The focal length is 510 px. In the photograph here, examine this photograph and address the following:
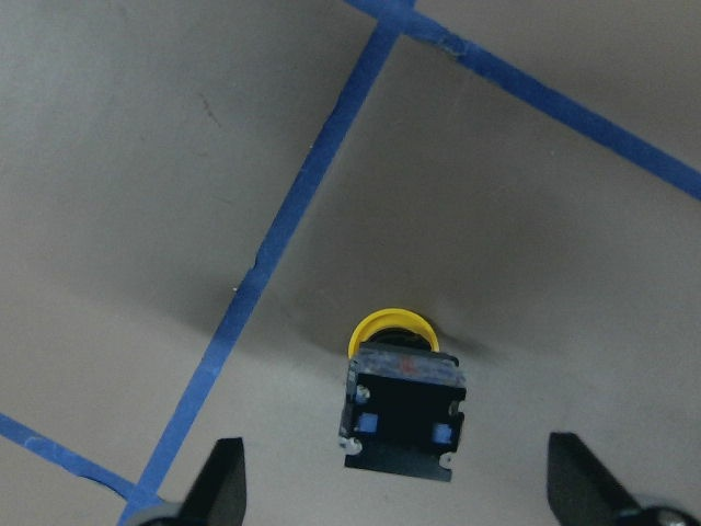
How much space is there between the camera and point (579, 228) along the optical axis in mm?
206

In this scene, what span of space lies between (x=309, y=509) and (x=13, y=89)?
0.213 meters

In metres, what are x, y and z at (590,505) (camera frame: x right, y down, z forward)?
(0.055, 0.057, 0.119)

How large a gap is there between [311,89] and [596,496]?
0.542ft

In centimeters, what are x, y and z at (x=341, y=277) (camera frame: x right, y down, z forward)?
(-0.6, 0.6, 20.9)

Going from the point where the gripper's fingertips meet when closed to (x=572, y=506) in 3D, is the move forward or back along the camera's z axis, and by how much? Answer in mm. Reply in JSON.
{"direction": "back", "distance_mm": 31}

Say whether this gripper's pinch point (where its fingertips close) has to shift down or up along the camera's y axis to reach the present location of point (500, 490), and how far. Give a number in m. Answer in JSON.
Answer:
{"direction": "down", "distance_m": 0.041}

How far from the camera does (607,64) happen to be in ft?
0.651

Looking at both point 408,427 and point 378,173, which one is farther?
point 378,173

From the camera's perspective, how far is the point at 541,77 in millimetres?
199

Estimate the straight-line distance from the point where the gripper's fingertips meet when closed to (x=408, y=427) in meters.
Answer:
0.009

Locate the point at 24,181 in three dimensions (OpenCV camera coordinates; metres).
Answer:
(-0.135, -0.033, 0.205)

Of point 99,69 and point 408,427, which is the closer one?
point 408,427

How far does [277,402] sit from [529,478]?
0.114 meters

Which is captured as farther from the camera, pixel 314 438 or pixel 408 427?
pixel 314 438

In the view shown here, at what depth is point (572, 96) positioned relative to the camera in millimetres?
200

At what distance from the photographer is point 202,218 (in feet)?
0.679

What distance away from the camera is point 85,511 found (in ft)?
0.733

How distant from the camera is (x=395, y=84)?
0.200 metres

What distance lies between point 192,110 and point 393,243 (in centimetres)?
9.7

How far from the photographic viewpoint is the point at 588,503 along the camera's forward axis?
0.120 m

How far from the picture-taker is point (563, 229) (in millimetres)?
206

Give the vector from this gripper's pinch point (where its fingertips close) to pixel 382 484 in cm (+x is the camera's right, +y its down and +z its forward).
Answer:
(0.0, 3.9, 6.1)

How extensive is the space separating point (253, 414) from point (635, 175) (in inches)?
7.34

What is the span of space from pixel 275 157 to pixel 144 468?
0.480 feet
